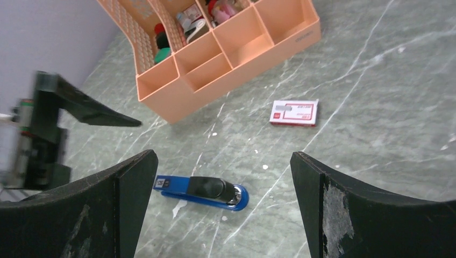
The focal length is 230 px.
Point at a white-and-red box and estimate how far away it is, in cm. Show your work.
Location: (293, 112)
Opposite edges: (271, 113), (316, 113)
Size in the image = 316 - 271 = 45 px
Actual size ~ 6.8 cm
Depth = focal length * actual size / size in the image = 230 * 6.8 / 45 = 34.8 cm
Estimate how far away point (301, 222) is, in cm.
29.4
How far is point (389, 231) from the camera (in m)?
0.057
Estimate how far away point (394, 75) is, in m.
0.331
